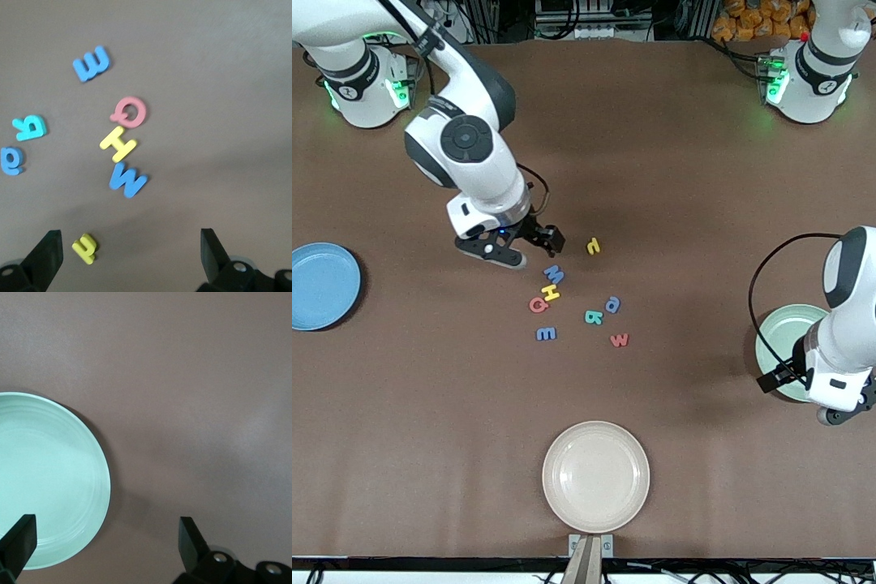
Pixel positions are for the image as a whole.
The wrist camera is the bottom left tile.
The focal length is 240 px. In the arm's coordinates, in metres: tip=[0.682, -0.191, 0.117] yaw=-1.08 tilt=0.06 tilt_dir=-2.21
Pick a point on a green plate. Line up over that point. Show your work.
Green plate: at (15, 477)
Going straight down, the gripper lands at: (111, 481)
Gap right in the image ≈ -0.112 m
Gap up in the image ≈ 0.000 m
Image right, in the arm's axes = (cos(yaw), sin(yaw)) = (cos(-1.08), sin(-1.08)) = (0.471, -0.882)
Image up, in the arm's axes = (-sin(yaw), cos(yaw)) = (0.882, 0.471)
Move = gap right * image right + gap up * image up = -0.112 * (0.471, -0.882) + 0.000 * (0.882, 0.471) = (-0.053, 0.099) m
New position = tip + move = (0.682, -0.191) + (-0.053, 0.099) = (0.629, -0.092) m
Length of the move = sqrt((-0.053)^2 + 0.099^2) = 0.112 m
Already lined up (within 0.02 m)? 0.112 >= 0.02, so no
